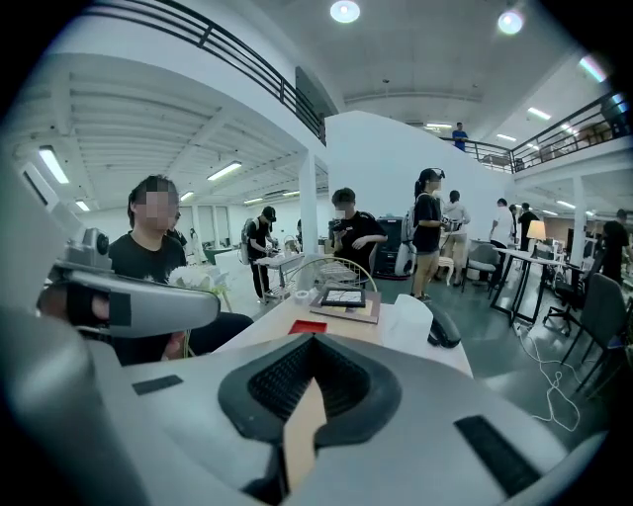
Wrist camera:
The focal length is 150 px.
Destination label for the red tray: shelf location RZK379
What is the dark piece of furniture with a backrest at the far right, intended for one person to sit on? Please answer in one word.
Chair
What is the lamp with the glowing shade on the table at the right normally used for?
It is normally used to provide light.
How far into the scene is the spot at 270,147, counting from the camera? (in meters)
2.39 metres.
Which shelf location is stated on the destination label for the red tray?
Shelf location RZK379
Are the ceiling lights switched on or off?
The ceiling lights are switched on.
